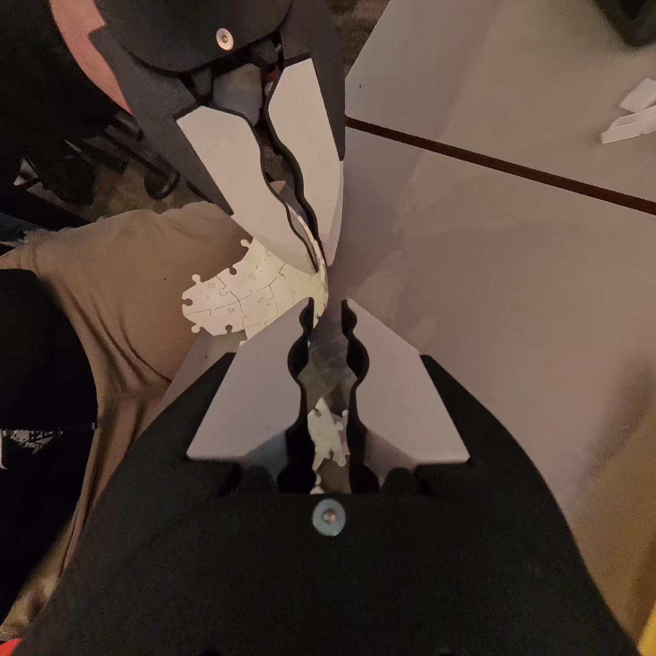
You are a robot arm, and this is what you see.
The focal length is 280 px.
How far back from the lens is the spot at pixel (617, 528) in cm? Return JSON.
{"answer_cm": 12.6}
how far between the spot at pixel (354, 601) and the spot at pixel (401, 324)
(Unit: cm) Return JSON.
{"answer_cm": 14.9}
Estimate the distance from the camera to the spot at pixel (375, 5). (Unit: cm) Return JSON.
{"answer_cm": 105.2}
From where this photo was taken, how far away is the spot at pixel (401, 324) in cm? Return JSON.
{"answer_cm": 17.6}
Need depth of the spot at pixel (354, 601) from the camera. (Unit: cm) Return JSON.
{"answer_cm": 4.1}
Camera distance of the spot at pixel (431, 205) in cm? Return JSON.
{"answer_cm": 17.9}
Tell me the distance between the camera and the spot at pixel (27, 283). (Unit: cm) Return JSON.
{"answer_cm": 29.1}
